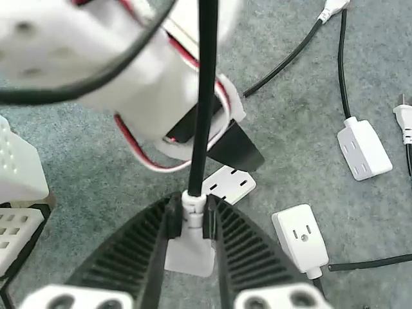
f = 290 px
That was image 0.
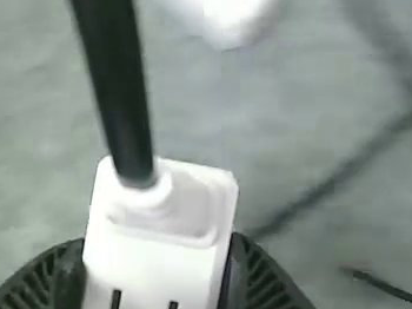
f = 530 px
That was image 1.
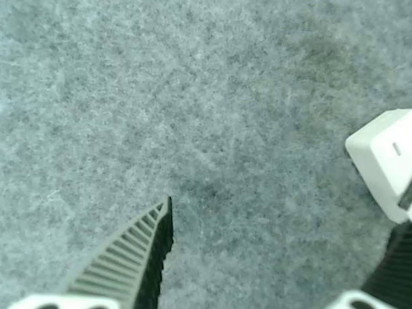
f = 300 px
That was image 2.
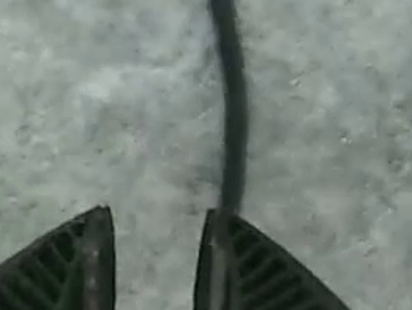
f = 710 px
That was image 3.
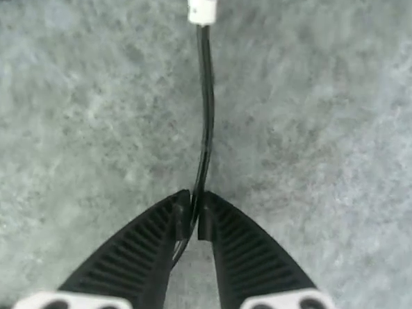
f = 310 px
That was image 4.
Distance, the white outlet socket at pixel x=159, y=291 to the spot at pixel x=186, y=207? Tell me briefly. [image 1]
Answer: About 0.8in apart.
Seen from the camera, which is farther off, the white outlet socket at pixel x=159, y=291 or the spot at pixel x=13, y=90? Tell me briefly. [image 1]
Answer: The spot at pixel x=13, y=90 is the more distant one.
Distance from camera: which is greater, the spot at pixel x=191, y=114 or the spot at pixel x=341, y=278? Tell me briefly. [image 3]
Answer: The spot at pixel x=341, y=278 is more distant.
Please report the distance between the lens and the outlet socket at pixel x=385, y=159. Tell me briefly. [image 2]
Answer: 5.2in, roughly.
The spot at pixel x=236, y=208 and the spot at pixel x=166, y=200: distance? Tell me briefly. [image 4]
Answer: Around 1.0in, point to point.
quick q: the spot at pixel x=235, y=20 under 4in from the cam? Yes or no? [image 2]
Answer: no
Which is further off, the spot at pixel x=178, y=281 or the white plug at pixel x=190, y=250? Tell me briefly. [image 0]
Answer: The spot at pixel x=178, y=281 sits farther back.
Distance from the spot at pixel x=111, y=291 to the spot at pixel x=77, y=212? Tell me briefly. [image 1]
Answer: Approximately 4.2in.
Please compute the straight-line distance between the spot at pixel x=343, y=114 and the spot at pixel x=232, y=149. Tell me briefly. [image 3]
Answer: Straight line: 1.0in.
